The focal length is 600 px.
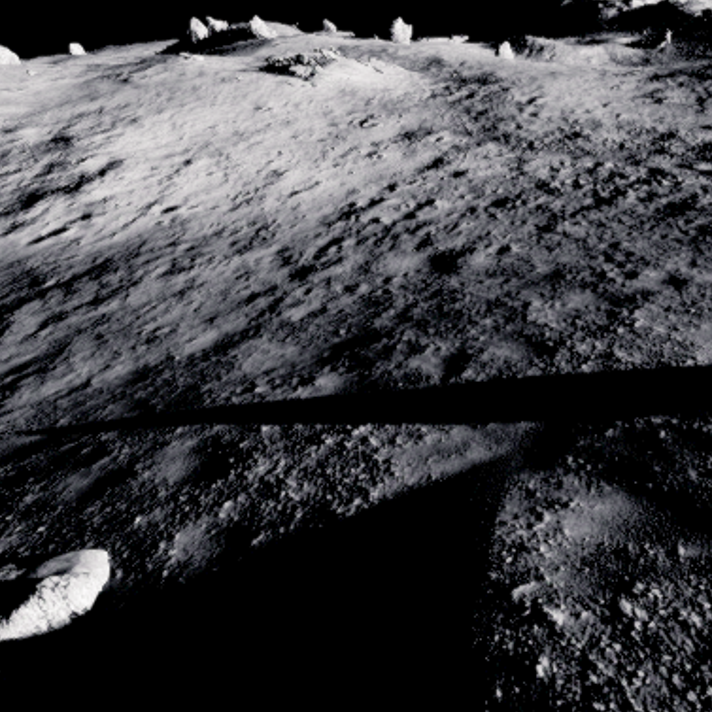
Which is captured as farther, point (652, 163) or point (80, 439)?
point (652, 163)

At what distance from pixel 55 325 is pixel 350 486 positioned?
988 cm

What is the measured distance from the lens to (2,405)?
9.32m

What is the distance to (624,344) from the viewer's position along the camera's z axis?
23.2ft

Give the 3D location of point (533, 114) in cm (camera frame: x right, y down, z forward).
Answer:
(893, -1176, 3113)

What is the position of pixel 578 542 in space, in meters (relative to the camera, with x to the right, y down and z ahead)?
(1.30, 1.09, 3.32)

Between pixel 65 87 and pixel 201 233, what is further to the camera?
pixel 65 87

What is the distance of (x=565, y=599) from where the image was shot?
2.76 meters

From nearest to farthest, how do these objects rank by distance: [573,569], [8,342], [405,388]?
[573,569], [405,388], [8,342]

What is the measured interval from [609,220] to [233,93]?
86.5ft

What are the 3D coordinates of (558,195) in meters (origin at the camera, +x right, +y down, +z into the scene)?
(5.75, -4.41, 17.35)

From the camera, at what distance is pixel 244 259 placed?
15.0 m

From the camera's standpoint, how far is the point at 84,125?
99.4 ft

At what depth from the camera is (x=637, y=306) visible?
8.28 m

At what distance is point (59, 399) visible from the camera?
9145 mm

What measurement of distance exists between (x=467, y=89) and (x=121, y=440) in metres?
39.2

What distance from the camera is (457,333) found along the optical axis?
8.45 m

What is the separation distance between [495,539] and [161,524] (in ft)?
8.95

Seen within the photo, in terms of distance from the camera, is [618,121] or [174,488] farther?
[618,121]

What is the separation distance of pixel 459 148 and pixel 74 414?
69.7 feet

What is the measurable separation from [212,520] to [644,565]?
3.18 meters

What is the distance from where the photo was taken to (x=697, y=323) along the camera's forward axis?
24.2 feet

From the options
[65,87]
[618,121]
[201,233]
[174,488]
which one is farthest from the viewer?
[65,87]
